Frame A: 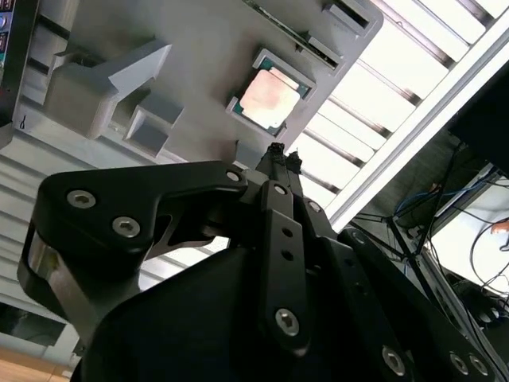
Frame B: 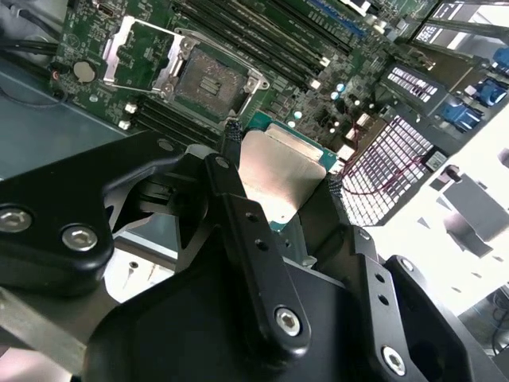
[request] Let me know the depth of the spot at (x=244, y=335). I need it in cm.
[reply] 6.2 cm
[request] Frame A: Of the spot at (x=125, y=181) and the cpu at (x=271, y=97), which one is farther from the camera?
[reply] the cpu at (x=271, y=97)
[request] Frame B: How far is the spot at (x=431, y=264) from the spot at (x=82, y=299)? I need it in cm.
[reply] 52.2 cm
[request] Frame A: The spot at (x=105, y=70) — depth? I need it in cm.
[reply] 16.9 cm
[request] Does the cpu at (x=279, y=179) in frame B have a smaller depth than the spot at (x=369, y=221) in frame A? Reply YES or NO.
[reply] YES
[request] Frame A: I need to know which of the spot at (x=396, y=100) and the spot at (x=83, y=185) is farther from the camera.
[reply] the spot at (x=396, y=100)
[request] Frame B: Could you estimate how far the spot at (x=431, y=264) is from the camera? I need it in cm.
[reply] 47.6 cm
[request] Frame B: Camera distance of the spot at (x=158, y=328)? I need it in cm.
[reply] 5.6 cm
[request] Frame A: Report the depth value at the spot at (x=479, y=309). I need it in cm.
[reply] 161.1 cm
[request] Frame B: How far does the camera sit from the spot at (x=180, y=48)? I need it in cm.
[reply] 29.5 cm
